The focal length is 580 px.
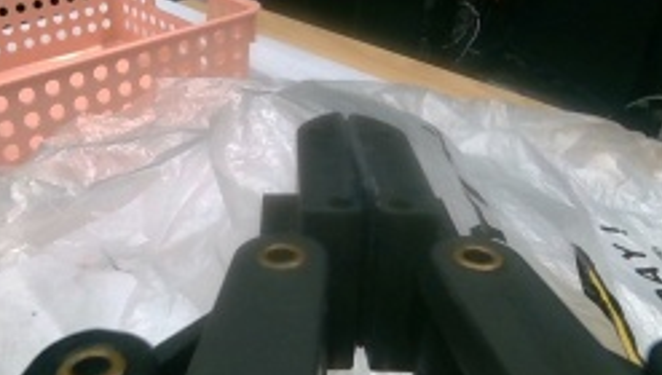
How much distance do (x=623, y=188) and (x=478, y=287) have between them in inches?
11.49

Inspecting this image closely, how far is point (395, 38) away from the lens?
68.28 inches

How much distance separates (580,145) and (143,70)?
10.46 inches

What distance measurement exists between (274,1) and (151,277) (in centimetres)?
120.3

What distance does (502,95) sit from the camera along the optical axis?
20.24 inches

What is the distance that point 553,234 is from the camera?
300 mm

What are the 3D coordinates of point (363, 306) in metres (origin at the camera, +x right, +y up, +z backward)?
(0.004, -0.017, -0.085)

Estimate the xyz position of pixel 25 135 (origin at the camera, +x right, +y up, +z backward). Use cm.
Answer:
(-17.1, 2.9, -31.3)

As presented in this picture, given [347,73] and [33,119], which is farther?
[347,73]

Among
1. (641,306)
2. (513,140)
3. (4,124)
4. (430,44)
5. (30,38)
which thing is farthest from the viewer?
(430,44)

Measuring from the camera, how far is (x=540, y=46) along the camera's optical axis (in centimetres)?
182.9

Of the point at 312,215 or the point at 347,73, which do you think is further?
the point at 347,73

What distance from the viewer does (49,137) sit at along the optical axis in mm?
321

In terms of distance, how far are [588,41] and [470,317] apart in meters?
1.84

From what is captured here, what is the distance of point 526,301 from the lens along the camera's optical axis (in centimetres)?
6.7

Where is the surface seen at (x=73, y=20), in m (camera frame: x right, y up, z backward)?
(-0.233, 0.151, -0.504)

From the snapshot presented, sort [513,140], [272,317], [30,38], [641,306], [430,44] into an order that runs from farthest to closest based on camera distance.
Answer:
[430,44] → [30,38] → [513,140] → [641,306] → [272,317]

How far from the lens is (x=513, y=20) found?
1877mm

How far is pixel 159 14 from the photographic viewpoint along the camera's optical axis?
0.49m

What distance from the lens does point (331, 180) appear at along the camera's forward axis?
0.09 meters

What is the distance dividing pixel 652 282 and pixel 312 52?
37.2cm

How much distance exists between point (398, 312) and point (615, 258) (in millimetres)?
248
